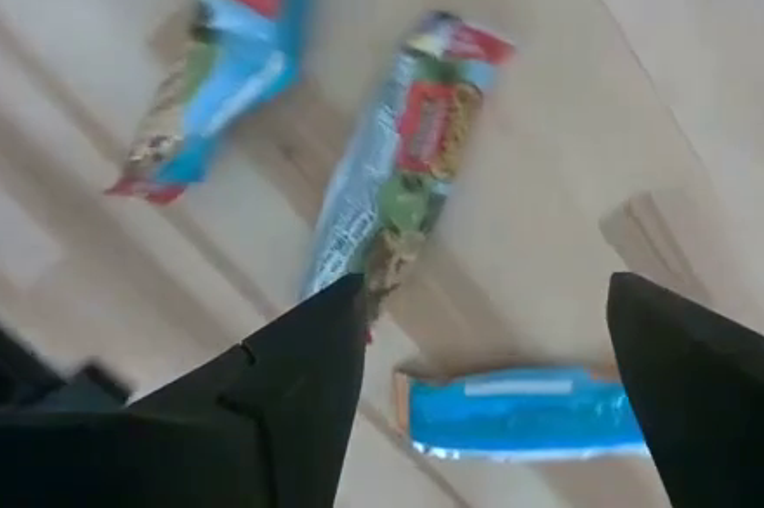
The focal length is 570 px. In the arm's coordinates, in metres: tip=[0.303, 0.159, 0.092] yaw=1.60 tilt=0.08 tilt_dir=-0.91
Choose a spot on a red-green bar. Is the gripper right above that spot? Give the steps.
Red-green bar: pixel (400, 163)
Where the gripper would land: (483, 138)
Error right in the image: about -0.028 m
Error up in the image: about -0.002 m
Image right, in the arm's axes = (cos(yaw), sin(yaw)) = (cos(1.60), sin(1.60)) = (-0.029, 1.000)
Image up, in the arm's axes = (-sin(yaw), cos(yaw)) = (-1.000, -0.029)
Move = error right * image right + error up * image up = -0.028 * (-0.029, 1.000) + (-0.002) * (-1.000, -0.029) = (0.003, -0.028) m
Target = tip + move = (0.303, 0.159) + (0.003, -0.028) = (0.306, 0.131) m
Length of the move = sqrt(0.003^2 + (-0.028)^2) = 0.028 m
Lined up (within 0.02 m)? 0.028 >= 0.02, so no
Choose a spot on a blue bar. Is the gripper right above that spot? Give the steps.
Blue bar: pixel (521, 413)
Where the gripper would land: (483, 138)
Error right in the image: about 0.019 m
Error up in the image: about -0.110 m
Image right, in the arm's axes = (cos(yaw), sin(yaw)) = (cos(1.60), sin(1.60)) = (-0.029, 1.000)
Image up, in the arm's axes = (-sin(yaw), cos(yaw)) = (-1.000, -0.029)
Move = error right * image right + error up * image up = 0.019 * (-0.029, 1.000) + (-0.110) * (-1.000, -0.029) = (0.109, 0.022) m
Target = tip + move = (0.303, 0.159) + (0.109, 0.022) = (0.412, 0.181) m
Length of the move = sqrt(0.109^2 + 0.022^2) = 0.111 m
Lined up (within 0.02 m)? 0.111 >= 0.02, so no
